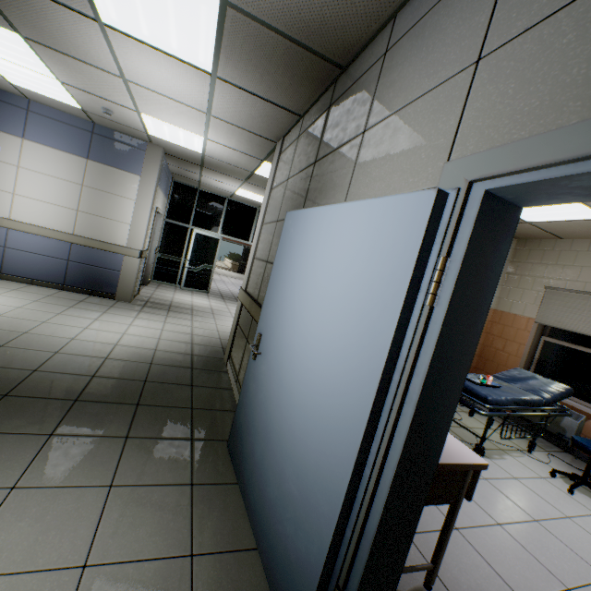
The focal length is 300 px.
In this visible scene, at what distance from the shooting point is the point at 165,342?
461 centimetres

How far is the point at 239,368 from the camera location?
363cm

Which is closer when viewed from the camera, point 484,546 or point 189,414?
point 484,546

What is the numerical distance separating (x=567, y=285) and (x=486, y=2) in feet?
17.8

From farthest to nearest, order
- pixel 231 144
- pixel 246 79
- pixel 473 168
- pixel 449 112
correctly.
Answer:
1. pixel 231 144
2. pixel 246 79
3. pixel 449 112
4. pixel 473 168

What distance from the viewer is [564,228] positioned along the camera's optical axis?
4586 millimetres

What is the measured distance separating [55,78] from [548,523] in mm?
7671

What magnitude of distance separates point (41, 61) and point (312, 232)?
451 cm

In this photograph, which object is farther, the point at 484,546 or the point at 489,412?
the point at 489,412

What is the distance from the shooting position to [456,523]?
7.80ft

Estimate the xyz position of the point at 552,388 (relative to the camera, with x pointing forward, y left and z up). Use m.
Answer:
(4.11, -3.58, -1.29)

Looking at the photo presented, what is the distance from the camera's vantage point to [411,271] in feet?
3.57

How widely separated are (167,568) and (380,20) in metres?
3.38

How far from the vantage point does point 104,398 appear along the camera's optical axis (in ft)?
9.11

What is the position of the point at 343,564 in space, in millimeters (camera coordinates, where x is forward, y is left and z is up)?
(1197, -193, -1091)

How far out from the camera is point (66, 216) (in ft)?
18.8

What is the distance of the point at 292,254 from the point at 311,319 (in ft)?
1.99

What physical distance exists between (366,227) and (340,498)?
45.6 inches

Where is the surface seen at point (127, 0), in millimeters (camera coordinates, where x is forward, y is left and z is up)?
(2273, 1289, 2270)

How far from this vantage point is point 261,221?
4113 millimetres

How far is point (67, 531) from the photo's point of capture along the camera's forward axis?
156 cm

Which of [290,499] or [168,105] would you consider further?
[168,105]

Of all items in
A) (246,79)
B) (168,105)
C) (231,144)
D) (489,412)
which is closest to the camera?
(246,79)
